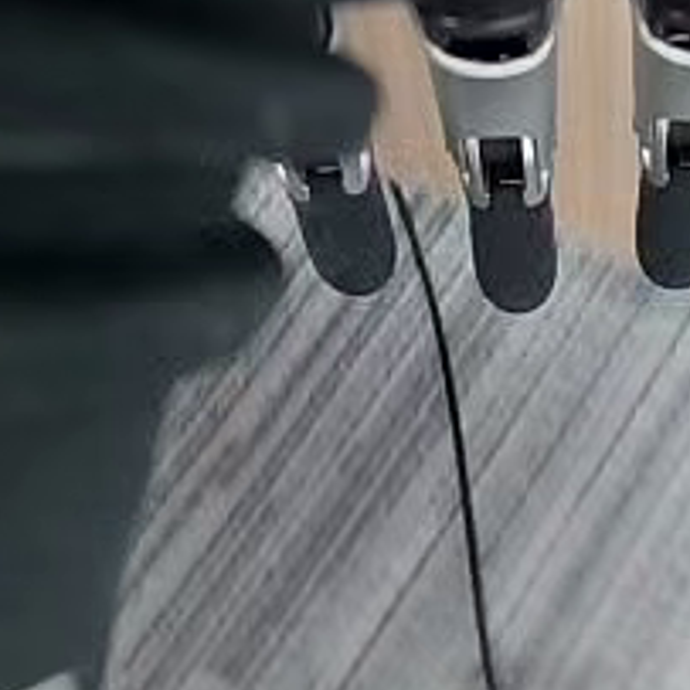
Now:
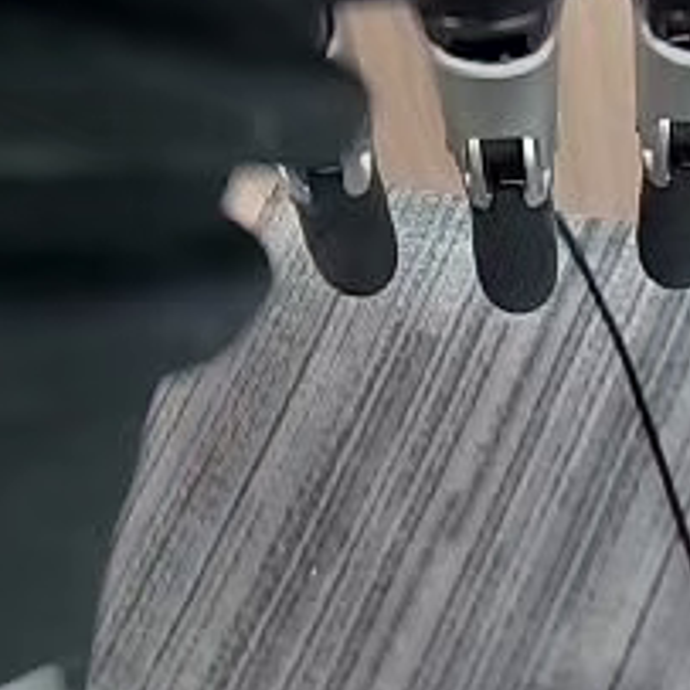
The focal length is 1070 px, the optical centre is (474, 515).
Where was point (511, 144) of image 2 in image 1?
on the gripper
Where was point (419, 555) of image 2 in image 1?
[186, 497]
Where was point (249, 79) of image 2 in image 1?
on the gripper
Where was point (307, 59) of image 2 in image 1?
on the gripper
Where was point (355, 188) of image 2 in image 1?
on the gripper
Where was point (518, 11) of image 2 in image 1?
on the gripper
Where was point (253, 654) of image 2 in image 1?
out of view
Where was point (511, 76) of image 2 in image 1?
on the gripper
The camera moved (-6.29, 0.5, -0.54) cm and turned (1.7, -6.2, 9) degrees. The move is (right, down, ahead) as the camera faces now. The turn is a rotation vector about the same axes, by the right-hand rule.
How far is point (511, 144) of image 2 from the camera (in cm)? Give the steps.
Same point in image 1: it moves with the camera, so can't triangulate
Estimated depth: about 17.3 cm
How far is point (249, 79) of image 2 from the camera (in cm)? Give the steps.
Same point in image 1: it moves with the camera, so can't triangulate
Estimated depth: about 6.0 cm
